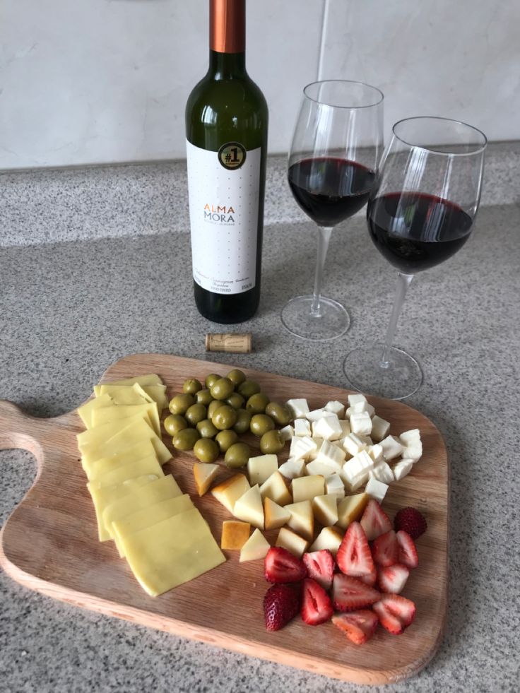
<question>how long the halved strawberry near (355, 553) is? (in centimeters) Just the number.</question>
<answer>3.7</answer>
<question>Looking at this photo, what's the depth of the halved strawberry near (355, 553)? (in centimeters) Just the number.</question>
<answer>59.2</answer>
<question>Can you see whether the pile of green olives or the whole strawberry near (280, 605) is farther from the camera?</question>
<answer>pile of green olives</answer>
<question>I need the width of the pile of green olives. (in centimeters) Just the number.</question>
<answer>9.5</answer>
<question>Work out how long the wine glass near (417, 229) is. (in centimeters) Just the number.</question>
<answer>21.0</answer>
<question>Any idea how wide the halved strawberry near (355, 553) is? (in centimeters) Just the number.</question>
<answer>2.3</answer>
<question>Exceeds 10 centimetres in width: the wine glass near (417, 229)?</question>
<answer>No.</answer>
